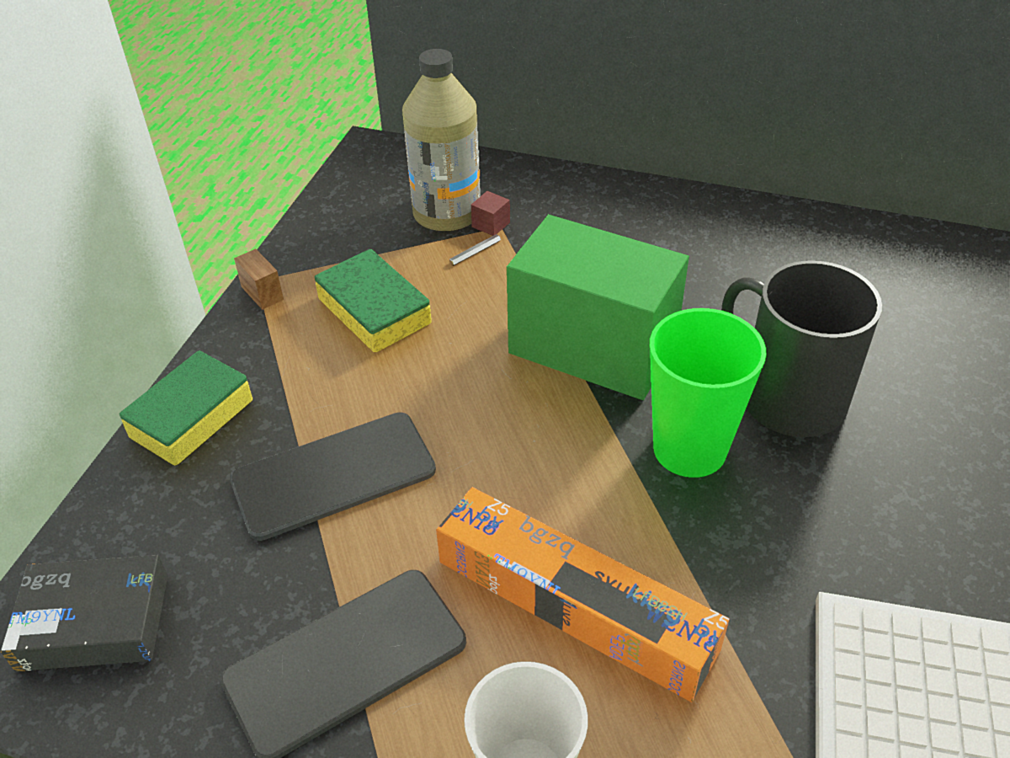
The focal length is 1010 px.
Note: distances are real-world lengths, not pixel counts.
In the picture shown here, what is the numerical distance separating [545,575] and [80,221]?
798mm

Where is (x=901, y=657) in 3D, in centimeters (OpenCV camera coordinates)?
(25.9, 18.2, 65.9)

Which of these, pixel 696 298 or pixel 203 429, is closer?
pixel 203 429

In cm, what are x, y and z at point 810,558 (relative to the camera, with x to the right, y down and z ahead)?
(22.2, 13.1, 73.4)

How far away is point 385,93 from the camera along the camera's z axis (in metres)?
1.23

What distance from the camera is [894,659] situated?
26.02 inches

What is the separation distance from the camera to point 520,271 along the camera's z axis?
32.00 inches

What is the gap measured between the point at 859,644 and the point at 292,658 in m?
0.38

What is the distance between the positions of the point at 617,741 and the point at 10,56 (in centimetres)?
89.3

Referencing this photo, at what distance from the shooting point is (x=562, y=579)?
2.217ft

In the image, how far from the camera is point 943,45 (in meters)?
0.99

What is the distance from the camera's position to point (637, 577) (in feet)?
2.22

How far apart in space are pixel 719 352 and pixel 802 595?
188mm

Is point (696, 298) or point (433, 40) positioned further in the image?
point (433, 40)

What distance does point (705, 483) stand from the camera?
30.87 inches

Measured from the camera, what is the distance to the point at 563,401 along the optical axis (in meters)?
0.85

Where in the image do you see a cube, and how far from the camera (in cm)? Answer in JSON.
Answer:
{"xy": [491, 213], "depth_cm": 98.6}

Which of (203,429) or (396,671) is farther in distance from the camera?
(203,429)
